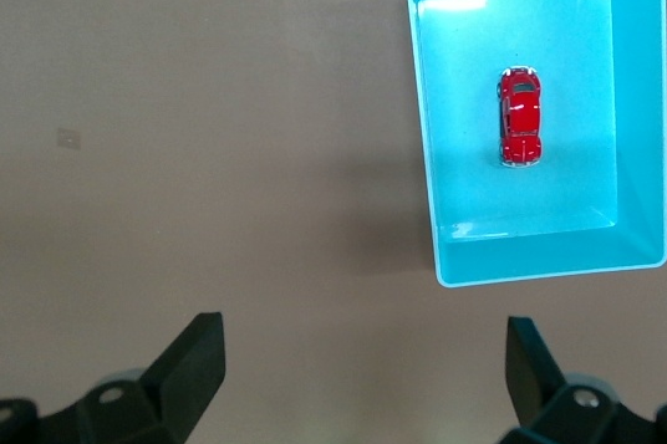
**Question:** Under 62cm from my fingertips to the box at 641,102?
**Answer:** Yes

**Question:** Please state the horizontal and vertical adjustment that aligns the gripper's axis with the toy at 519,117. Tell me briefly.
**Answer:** The move is 14.4cm right and 5.7cm up.

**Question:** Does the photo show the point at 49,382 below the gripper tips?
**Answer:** Yes.

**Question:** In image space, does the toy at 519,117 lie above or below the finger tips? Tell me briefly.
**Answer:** In the shot, the toy at 519,117 is above the finger tips.

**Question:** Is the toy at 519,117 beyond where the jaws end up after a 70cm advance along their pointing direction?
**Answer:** No

